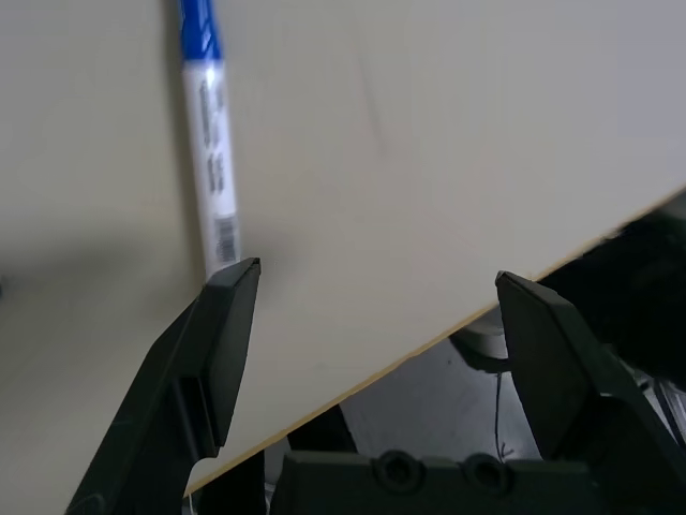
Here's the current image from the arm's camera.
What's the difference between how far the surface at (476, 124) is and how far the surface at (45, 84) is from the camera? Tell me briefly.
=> Depth difference is 0.040 m.
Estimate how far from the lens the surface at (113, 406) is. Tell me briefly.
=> It's roughly 0.194 m from the lens.
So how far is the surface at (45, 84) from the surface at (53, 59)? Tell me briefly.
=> ~0.009 m
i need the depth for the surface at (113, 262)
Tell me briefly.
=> 0.169 m, roughly.
